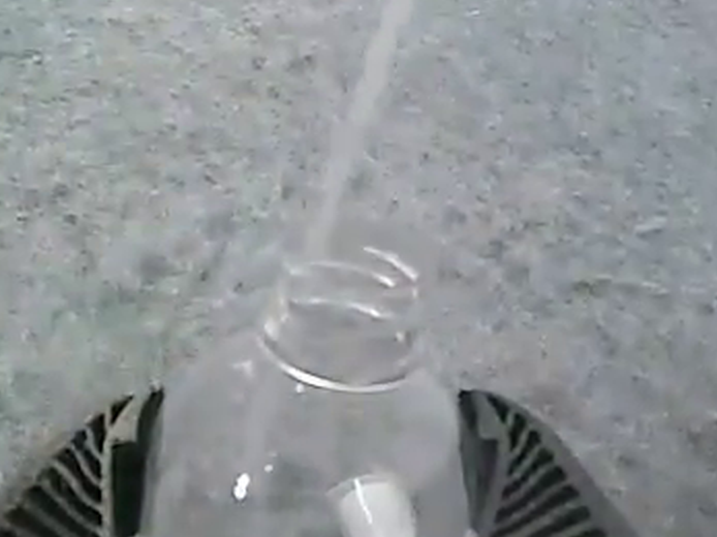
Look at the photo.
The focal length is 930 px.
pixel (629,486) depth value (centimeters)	24.6
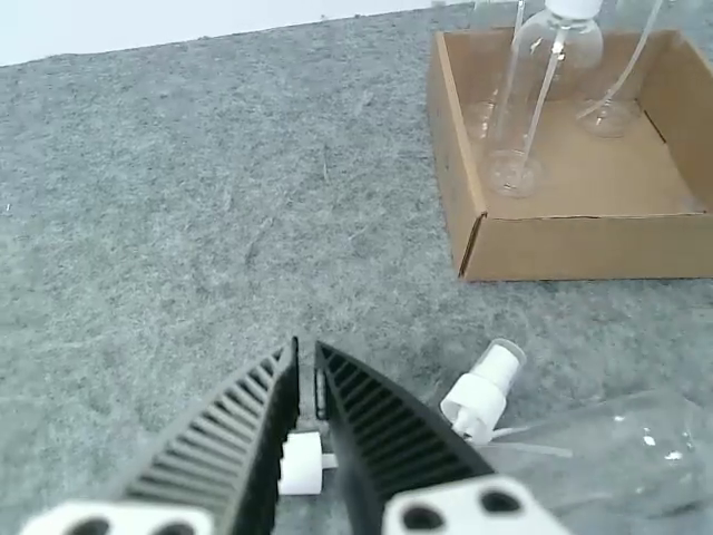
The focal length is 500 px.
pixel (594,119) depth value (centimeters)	39.7
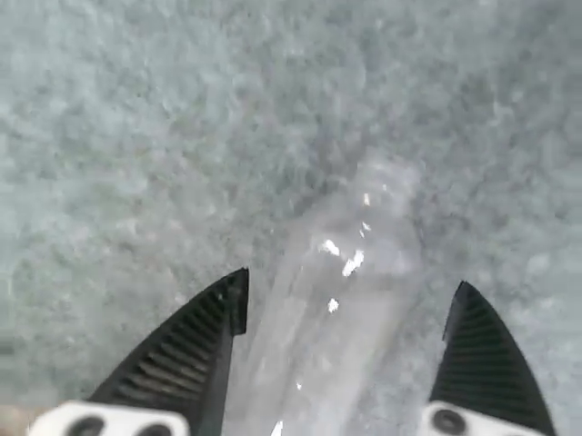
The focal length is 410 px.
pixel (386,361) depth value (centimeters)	17.2
